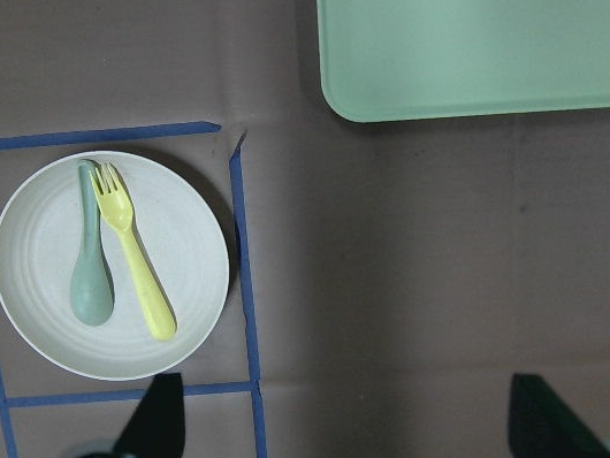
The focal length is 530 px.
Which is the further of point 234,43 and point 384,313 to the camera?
point 384,313

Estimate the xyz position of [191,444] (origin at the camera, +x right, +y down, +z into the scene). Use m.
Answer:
(-0.106, 0.202, 0.503)

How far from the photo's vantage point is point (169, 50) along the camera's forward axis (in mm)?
433

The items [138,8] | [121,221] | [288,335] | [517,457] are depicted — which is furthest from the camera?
[288,335]

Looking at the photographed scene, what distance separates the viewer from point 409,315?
48.3 cm

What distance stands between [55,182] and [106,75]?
0.101 meters

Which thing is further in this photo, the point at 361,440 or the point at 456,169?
the point at 361,440

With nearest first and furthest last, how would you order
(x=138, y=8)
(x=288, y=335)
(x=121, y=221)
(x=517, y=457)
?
(x=517, y=457)
(x=138, y=8)
(x=121, y=221)
(x=288, y=335)

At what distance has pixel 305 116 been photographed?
0.446 metres

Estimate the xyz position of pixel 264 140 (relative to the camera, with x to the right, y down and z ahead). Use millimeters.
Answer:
(-35, -75, 450)

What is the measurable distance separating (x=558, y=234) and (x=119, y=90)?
39.6 cm

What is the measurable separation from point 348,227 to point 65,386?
298 millimetres

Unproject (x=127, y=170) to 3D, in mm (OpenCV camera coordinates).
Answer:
(-151, -49, 448)

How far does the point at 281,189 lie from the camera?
458 millimetres

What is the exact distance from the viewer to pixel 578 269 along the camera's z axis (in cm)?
47.8

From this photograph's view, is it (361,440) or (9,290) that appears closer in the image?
(9,290)

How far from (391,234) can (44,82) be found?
320 mm

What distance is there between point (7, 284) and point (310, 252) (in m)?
0.269

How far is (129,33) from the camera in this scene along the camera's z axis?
16.90 inches

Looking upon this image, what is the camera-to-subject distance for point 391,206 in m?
0.463

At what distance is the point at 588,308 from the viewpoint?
1.594 ft

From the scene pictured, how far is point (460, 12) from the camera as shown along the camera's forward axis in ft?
1.403

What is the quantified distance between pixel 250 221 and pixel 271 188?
35 millimetres
